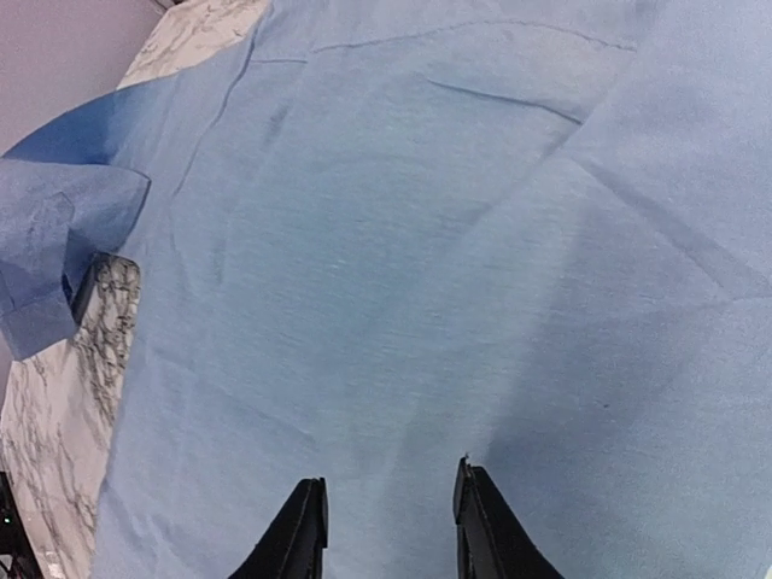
> How far across, left or right, is the blue cloth at pixel [443, 229] from the jaws in inches? Format: JSON Count right as positive.
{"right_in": 1.0}
> How far forward along the tool axis does the blue cloth at pixel [443, 229] sit relative to the gripper's fingertips in inches? Format: JSON
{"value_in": 3.3}
